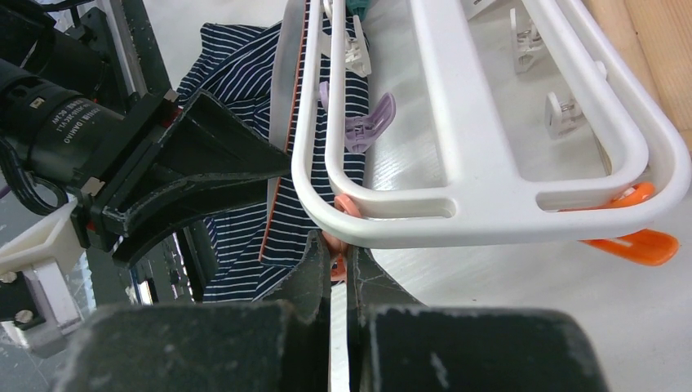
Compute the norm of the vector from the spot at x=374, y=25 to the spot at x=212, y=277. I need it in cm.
around 26.6 cm
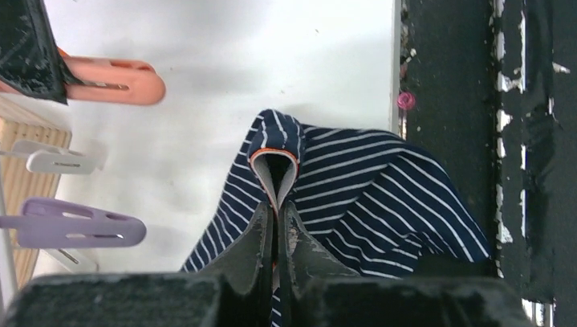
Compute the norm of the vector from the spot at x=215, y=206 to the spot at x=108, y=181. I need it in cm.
around 11.4 cm
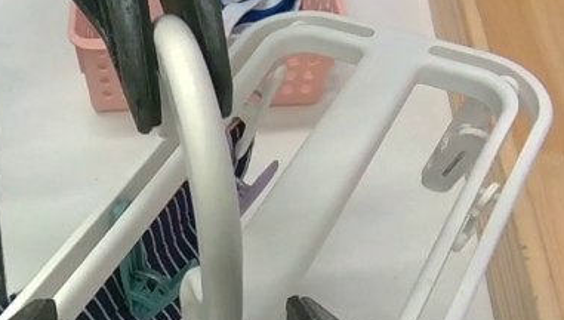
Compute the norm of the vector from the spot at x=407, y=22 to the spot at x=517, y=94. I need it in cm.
around 39.6 cm
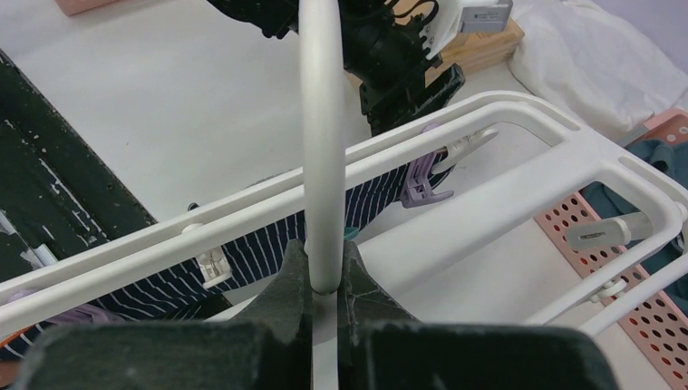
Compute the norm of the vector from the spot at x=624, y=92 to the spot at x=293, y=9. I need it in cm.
around 48.0 cm
